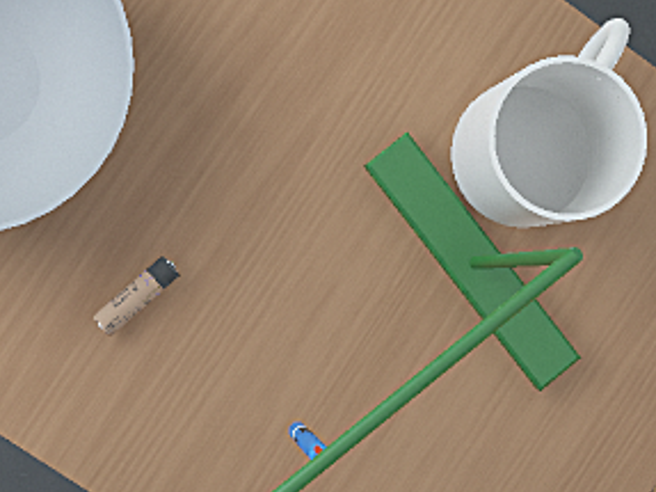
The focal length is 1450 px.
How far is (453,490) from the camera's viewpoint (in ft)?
2.663

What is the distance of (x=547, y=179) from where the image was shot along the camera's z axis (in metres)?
0.818

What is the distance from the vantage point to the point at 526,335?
2.646 feet

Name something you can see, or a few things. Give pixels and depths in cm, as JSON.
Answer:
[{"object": "battery", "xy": [136, 296], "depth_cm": 78.0}, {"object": "mug", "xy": [554, 138], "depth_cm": 81.9}]

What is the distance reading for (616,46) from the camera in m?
0.745

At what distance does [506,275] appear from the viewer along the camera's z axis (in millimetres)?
806

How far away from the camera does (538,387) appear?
808mm

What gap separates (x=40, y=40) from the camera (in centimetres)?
78.7
